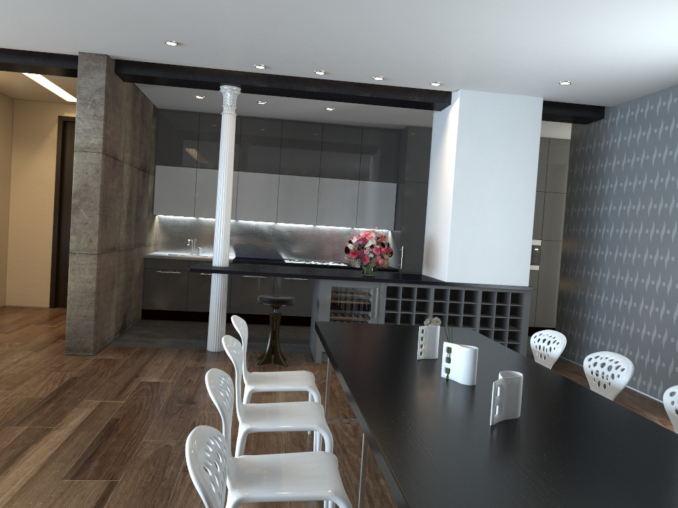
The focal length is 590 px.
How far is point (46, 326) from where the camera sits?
7.25m

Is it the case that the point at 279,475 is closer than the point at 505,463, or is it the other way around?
the point at 505,463

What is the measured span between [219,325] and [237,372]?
3.70 metres

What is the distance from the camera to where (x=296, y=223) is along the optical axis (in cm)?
876

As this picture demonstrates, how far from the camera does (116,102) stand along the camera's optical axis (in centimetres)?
620

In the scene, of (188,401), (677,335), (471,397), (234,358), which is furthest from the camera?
(677,335)

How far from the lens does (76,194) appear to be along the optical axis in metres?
5.80

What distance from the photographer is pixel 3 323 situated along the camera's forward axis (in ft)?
23.8

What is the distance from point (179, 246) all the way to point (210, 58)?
3895mm

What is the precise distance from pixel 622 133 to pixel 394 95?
2.50 m

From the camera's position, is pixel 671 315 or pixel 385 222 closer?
pixel 671 315

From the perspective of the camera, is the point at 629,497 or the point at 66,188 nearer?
the point at 629,497

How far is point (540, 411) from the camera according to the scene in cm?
243

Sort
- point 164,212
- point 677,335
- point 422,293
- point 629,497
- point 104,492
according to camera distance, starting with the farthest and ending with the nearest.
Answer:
point 164,212 → point 422,293 → point 677,335 → point 104,492 → point 629,497

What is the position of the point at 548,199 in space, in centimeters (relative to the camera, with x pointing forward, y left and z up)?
(879, -314, 82)

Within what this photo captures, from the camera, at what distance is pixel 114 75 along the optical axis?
6.09m

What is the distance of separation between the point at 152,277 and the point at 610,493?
730 cm

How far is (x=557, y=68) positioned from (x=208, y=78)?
347 centimetres

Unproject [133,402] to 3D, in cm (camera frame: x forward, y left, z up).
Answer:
(450, 158, -114)

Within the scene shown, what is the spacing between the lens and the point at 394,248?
887 cm

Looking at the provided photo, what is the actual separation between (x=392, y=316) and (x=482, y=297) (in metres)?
1.07

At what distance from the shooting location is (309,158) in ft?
28.7

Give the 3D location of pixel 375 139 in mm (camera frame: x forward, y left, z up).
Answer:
(8848, -554, 1721)
